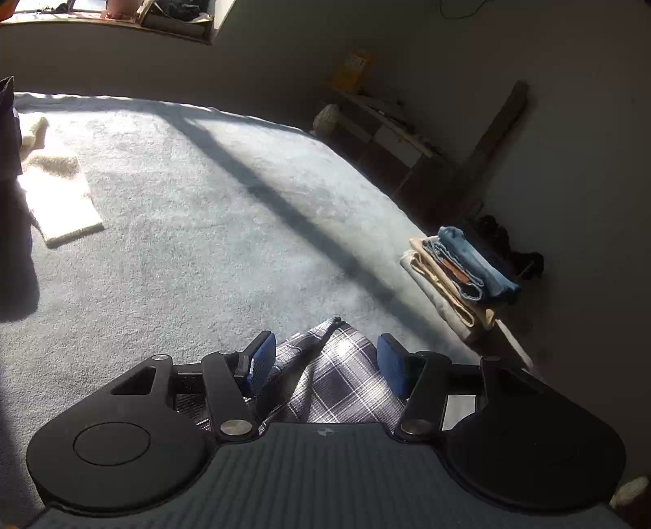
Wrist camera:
* **deeper object, the grey blanket at (203,228) vs point (508,137):** Point (508,137).
* **distance from the plaid garment at (325,379) to the grey blanket at (203,228):** 25 cm.
* **depth of the plaid garment at (325,379):** 27 cm.
* **point (484,289) camera depth:** 49 cm.
* **3D dist point (420,84) to point (365,145):** 65 cm.
* **point (365,145) distance to camera:** 143 cm.
